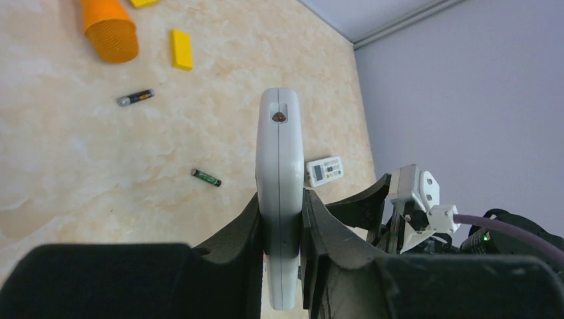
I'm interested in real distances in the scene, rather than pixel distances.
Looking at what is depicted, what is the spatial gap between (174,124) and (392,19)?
774 mm

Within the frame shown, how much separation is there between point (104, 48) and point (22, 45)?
0.06 metres

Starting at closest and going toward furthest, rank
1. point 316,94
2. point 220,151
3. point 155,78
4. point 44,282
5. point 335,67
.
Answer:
point 44,282 < point 155,78 < point 220,151 < point 316,94 < point 335,67

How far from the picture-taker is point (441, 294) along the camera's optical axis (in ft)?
0.10

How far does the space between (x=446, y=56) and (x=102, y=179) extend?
0.86 m

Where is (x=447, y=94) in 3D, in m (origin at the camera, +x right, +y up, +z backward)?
(0.443, 0.178, -0.784)

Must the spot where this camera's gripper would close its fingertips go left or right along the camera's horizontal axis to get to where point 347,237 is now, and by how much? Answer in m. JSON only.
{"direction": "right", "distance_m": 0.020}

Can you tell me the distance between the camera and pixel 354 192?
722 millimetres

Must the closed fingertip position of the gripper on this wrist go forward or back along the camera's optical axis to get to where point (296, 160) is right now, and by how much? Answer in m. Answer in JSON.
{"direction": "back", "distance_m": 0.048}

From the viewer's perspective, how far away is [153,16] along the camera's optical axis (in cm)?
37.1

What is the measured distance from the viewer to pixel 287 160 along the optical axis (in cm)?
9.9

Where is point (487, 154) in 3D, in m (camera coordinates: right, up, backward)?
(0.510, 0.013, -0.722)

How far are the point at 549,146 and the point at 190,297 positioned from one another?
86.5cm

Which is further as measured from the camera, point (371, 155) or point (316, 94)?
point (371, 155)

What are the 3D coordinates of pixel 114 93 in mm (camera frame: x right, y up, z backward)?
(-190, 73, -315)

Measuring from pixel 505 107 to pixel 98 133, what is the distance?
0.85m

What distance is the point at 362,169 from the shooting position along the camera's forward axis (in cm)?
78.6

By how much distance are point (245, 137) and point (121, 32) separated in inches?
8.66

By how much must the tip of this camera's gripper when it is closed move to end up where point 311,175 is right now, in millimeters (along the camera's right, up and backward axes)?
(47, -10, -396)

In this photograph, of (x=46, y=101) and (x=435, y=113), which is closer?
(x=46, y=101)

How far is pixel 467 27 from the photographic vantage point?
763mm

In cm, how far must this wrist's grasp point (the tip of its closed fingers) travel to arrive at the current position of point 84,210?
23.1

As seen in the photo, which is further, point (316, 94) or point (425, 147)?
point (425, 147)

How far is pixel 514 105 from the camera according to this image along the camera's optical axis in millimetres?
693

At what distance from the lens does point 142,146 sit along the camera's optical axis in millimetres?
328

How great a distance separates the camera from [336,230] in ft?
0.33

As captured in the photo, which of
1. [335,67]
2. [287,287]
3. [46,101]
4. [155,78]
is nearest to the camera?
[287,287]
